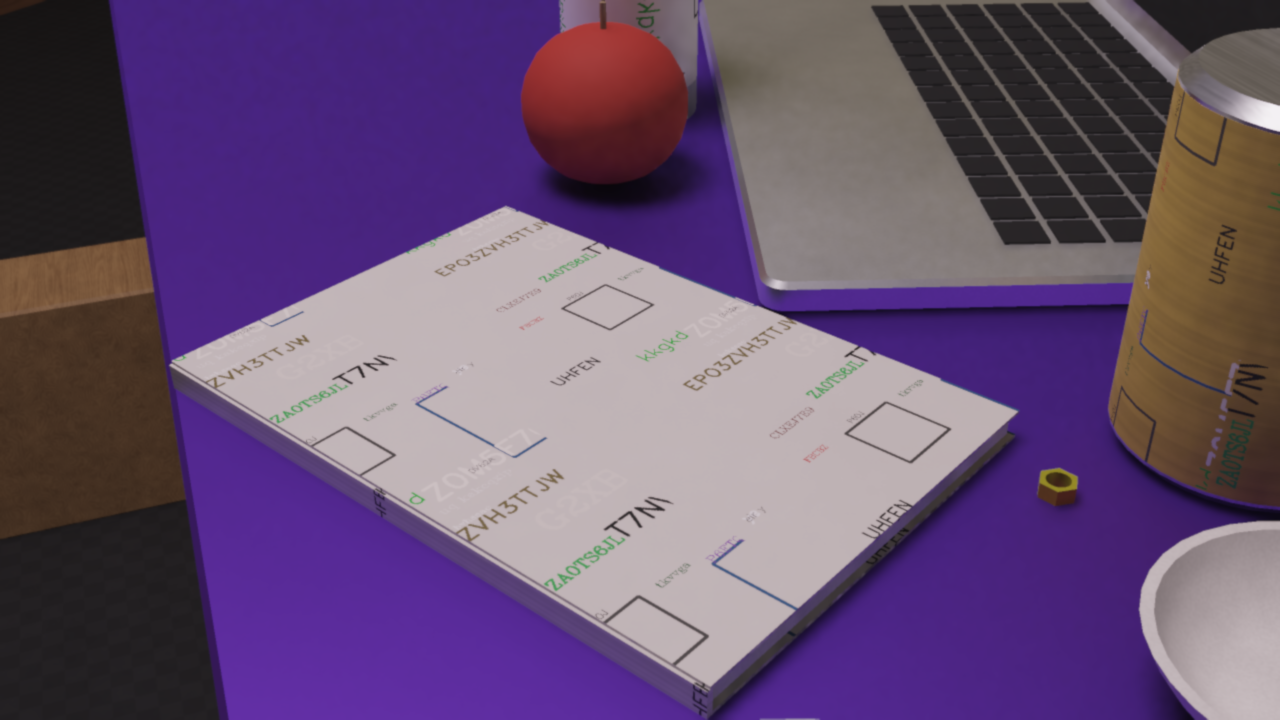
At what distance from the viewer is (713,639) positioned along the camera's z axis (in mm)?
312

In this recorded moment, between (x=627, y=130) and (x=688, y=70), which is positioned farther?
(x=688, y=70)

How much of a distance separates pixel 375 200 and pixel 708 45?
20.2cm

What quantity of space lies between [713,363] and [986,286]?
103 millimetres

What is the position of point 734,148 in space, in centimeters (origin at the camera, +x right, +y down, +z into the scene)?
(3.8, -8.4, 54.5)

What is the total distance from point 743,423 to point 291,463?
12.8 cm

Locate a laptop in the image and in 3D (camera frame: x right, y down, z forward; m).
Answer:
(950,143), at (0.123, -0.086, 0.543)

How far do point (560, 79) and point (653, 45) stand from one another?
0.128ft

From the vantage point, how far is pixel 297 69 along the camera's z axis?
65.8cm

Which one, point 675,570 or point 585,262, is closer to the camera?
point 675,570

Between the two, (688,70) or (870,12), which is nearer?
(688,70)

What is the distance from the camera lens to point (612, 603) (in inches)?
12.68

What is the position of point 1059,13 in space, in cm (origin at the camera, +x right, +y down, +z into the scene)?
(20.9, -17.2, 68.2)

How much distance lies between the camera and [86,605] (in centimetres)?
167.5

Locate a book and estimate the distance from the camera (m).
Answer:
(606, 440), 0.378 m

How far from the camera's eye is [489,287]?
453 mm

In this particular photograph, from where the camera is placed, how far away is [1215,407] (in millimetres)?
352

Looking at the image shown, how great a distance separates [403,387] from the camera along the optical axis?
0.402 m

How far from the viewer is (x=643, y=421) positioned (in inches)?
15.20
